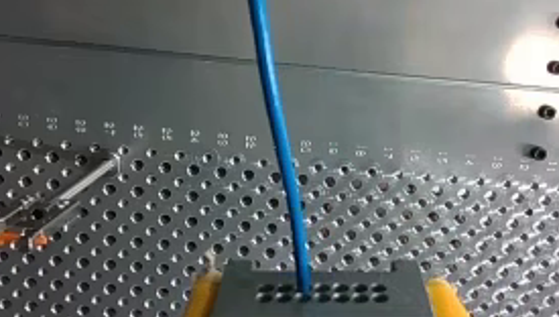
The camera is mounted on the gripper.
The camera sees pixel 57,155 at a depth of 45.2 cm.
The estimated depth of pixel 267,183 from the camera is 45.0 cm.
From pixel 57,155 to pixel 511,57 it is 32.7 cm.
